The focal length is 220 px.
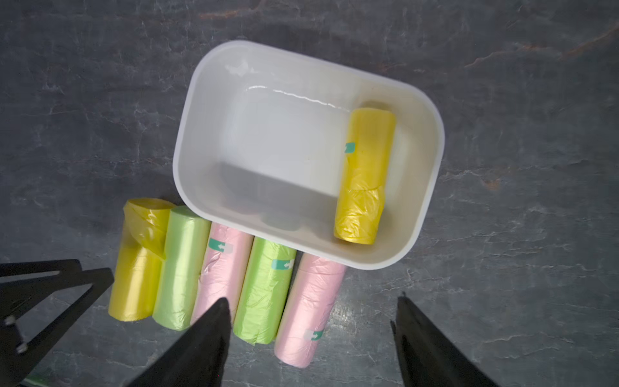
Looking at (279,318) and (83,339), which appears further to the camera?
(83,339)

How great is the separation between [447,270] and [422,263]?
3.0 centimetres

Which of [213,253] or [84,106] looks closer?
[213,253]

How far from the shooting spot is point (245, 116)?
27.4 centimetres

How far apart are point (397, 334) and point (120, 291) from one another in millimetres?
300

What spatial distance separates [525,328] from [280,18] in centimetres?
45.9

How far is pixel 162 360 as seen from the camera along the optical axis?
6.2cm

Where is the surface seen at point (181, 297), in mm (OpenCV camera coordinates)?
(-145, 114, 244)

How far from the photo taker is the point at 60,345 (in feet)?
0.998

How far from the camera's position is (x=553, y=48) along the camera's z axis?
0.248 metres

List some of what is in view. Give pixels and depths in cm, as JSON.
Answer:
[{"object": "mid pink roll", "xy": [218, 285], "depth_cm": 24.1}, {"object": "yellow roll", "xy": [364, 188], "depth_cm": 21.7}, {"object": "box", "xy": [215, 84], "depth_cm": 23.5}]

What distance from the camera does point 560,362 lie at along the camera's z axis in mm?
258

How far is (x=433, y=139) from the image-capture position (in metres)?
0.202

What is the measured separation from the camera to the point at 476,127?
0.838ft

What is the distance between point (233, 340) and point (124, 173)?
25.1cm

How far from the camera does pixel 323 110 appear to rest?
0.265 meters

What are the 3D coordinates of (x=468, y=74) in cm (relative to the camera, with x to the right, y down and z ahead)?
(18.6, -12.5, 25.5)

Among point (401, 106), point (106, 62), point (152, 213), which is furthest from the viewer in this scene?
point (106, 62)
